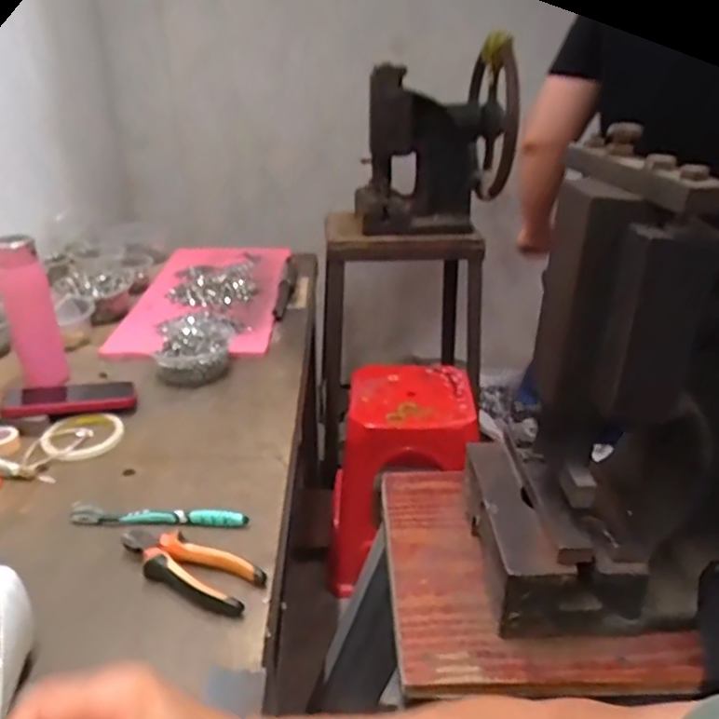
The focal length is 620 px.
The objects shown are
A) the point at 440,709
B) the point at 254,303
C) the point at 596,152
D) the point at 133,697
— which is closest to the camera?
the point at 133,697

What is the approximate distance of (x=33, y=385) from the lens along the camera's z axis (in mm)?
901

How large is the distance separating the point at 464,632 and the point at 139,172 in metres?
1.879

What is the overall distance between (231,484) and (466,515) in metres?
0.276

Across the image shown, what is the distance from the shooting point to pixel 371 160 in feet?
5.465

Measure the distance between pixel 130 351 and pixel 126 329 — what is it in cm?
13.0

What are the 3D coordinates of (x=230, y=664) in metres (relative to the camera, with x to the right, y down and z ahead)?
(-0.106, 0.251, 0.511)

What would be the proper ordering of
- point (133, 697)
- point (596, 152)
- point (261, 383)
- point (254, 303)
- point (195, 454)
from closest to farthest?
point (133, 697), point (596, 152), point (195, 454), point (261, 383), point (254, 303)

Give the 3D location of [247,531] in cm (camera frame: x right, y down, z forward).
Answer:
(-11.8, 18.1, 65.4)

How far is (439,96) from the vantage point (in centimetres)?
207.5

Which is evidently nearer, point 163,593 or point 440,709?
point 440,709

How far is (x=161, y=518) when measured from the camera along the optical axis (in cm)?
65.5

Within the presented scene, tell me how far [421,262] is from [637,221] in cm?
134.2

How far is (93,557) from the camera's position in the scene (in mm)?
602

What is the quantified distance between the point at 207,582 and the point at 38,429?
14.39 inches

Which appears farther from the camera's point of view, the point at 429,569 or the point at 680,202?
the point at 429,569

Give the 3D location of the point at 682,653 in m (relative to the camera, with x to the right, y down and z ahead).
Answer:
(0.293, 0.267, 0.564)

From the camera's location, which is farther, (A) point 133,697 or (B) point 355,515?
(B) point 355,515

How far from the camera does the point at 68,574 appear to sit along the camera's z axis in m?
0.584

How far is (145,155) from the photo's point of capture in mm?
1997

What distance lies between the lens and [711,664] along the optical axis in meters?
0.556

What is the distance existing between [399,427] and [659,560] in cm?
75.7

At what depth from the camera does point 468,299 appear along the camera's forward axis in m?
1.894
